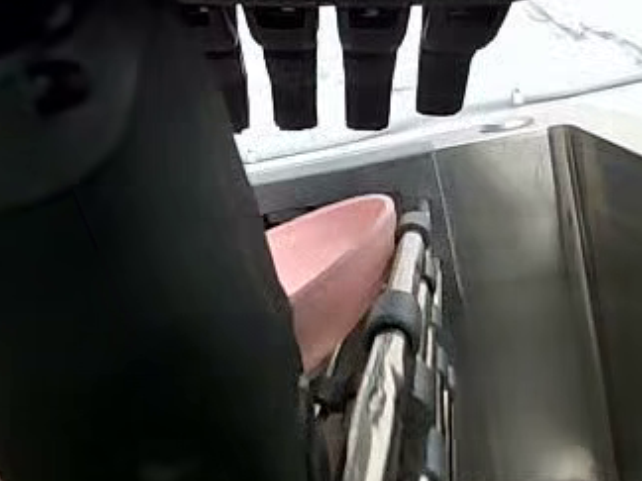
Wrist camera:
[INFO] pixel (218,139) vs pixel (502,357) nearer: pixel (218,139)
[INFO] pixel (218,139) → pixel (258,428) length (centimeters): 3.3
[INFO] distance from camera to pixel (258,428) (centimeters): 7.1
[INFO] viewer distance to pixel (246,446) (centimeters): 7.1
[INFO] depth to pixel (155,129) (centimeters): 5.4
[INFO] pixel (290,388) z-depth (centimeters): 7.7
